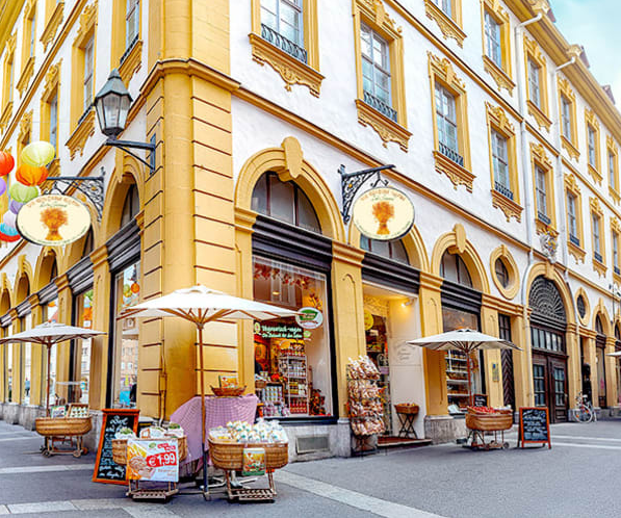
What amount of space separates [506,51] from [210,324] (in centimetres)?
1489

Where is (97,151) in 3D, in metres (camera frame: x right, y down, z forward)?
(-3.77, -1.90, 11.83)

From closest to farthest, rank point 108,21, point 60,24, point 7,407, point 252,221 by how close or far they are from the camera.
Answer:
1. point 252,221
2. point 108,21
3. point 60,24
4. point 7,407

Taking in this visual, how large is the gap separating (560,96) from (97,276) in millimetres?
18239

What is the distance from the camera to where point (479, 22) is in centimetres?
1821

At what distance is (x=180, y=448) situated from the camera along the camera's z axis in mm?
7193

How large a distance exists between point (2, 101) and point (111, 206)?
13212mm

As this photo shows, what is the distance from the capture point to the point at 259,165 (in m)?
10.0

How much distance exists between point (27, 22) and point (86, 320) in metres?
10.7

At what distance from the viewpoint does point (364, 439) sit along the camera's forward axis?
35.5 feet

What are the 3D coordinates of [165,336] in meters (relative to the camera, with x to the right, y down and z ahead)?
(-1.83, 0.98, 8.49)

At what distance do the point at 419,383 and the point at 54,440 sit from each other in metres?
6.84

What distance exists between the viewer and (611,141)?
96.1 feet

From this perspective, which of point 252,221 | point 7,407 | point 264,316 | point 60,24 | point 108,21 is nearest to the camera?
point 264,316

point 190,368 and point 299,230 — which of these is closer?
point 190,368

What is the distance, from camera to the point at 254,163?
9.94 m

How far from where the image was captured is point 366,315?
13048mm

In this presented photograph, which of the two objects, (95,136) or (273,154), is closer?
(273,154)

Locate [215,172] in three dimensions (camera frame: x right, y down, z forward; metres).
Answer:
(-1.30, -1.19, 9.20)

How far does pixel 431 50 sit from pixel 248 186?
7776 millimetres

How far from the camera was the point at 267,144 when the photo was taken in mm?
10311

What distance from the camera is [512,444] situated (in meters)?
13.1

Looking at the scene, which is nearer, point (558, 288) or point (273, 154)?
point (273, 154)
